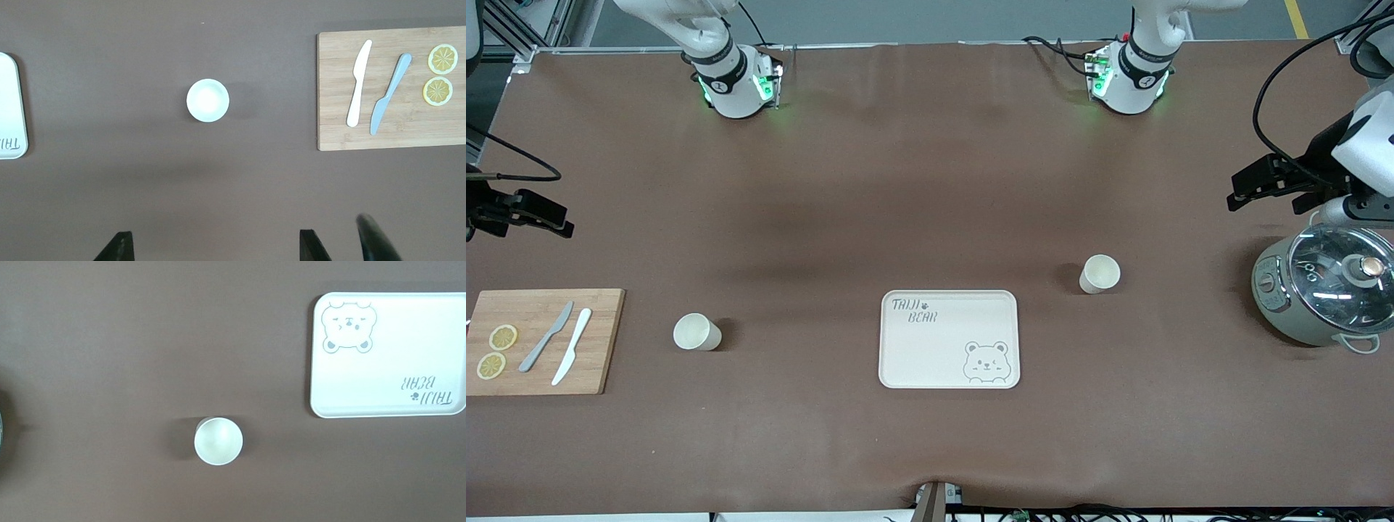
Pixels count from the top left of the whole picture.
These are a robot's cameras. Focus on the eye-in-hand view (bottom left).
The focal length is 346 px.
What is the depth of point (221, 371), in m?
0.612
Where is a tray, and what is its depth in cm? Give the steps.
Position in the image: (389, 355)
Edges: (389, 292), (389, 416)
Apparent size = 416 - 292 = 124 px
Actual size: about 22.5 cm
Depth = focal length * actual size / apparent size = 346 * 22.5 / 124 = 62.8 cm
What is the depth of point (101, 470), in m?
0.625
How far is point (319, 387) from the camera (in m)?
0.624
